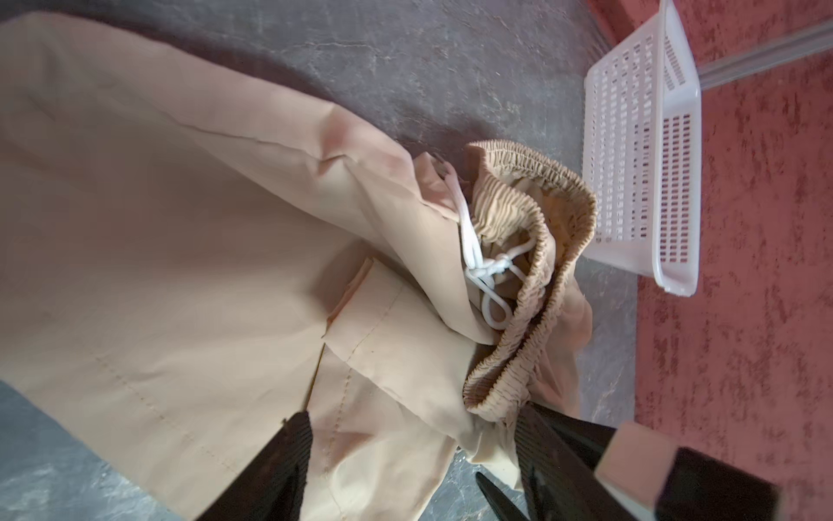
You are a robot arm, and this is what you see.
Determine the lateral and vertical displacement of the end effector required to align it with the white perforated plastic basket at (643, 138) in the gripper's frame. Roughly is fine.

0.29 metres right, then 0.05 metres up

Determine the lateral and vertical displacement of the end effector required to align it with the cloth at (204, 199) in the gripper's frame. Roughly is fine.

0.11 metres left, then 0.04 metres up

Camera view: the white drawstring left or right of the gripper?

Right

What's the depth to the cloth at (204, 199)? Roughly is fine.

0.16 metres

